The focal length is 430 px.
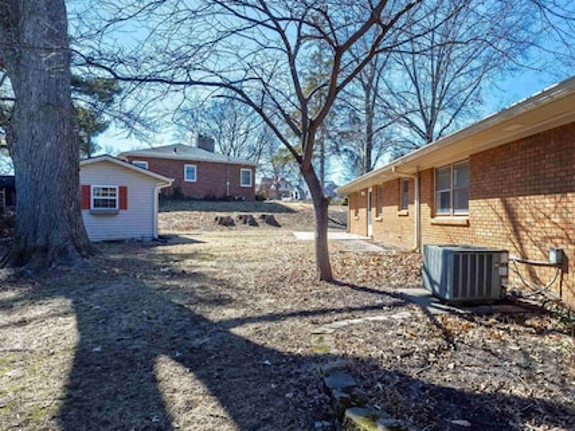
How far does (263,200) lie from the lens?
1348 inches

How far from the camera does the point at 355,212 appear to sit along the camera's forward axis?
20.7 meters

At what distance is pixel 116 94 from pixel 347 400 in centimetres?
586

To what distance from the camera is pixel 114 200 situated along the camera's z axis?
17.2 metres

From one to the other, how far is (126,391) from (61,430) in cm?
53

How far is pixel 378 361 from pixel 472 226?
5330 millimetres

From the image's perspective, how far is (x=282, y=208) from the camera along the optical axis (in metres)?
29.7

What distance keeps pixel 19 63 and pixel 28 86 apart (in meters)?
0.42

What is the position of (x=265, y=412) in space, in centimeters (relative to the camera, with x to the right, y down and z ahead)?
(-13, 127, 288)

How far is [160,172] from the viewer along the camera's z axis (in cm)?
2963

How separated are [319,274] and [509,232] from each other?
10.1 ft

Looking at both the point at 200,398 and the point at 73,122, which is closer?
the point at 200,398

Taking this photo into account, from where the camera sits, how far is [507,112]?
5257 millimetres

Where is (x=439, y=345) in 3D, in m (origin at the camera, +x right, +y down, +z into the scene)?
(1.40, 1.19, 3.89)

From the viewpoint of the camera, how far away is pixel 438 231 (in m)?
9.68

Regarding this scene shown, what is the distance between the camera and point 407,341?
3992mm

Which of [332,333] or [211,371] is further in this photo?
[332,333]

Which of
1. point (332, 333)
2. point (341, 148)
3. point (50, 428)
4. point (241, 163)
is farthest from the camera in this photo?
point (241, 163)

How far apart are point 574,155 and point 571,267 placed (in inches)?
55.3

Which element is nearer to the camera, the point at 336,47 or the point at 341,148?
the point at 336,47

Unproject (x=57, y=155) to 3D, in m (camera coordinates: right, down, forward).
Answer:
(-4.41, -1.18, 8.84)

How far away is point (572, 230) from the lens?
5.03 m

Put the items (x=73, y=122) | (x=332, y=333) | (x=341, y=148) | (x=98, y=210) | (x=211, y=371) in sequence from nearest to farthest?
(x=211, y=371), (x=332, y=333), (x=73, y=122), (x=98, y=210), (x=341, y=148)
